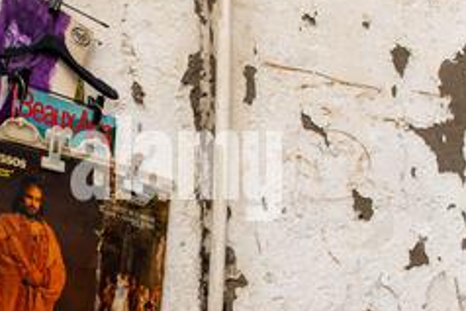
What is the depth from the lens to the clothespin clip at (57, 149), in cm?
130.4
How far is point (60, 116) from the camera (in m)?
1.358
